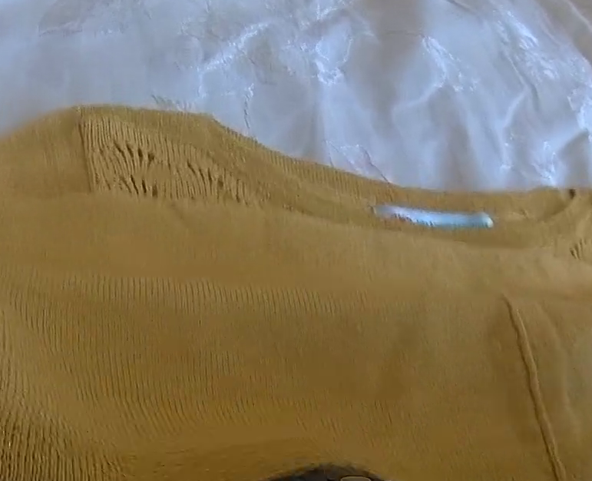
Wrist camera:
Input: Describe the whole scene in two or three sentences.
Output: A mustard-yellow knit sweater is spread out and fills most of the view, with openwork knitting near the shoulder and a pale label at the neckline. Behind it is a shiny, wrinkled white fabric. A dark rounded object is just visible at the bottom edge.
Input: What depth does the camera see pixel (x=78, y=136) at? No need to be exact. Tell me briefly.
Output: Approximately 205 mm.
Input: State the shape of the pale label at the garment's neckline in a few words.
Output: Long, thin rectangle
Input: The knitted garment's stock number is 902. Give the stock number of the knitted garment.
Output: Stock number 902
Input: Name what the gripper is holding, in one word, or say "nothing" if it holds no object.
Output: Nothing
